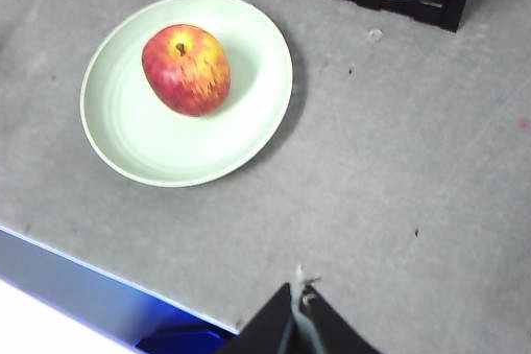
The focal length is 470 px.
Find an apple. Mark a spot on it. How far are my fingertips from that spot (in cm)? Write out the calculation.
Where the fingertips would meet: at (297, 294), depth ~ 13.4 cm
Apple: at (187, 69), depth ~ 38.3 cm
Forward = object depth - fingertip depth = 38.3 - 13.4 = 24.9 cm
Right of the fingertips ~ -9.0 cm
Down from the fingertips ~ -13.5 cm
Distance = sqrt(forward**2 + right**2 + down**2) = sqrt(24.9**2 + (-9.0)**2 + (-13.5)**2) = 29.7 cm
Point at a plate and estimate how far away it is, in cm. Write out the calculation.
Location: (155, 143)
Opposite edges: (81, 90), (291, 90)
Apparent span = 291 - 81 = 210 px
Actual span ~ 19.7 cm
Depth = focal length * actual span / apparent span = 470 * 19.7 / 210 = 44.1 cm
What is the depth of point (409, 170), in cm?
40.5
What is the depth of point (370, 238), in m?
0.391
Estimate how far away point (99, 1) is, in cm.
50.5
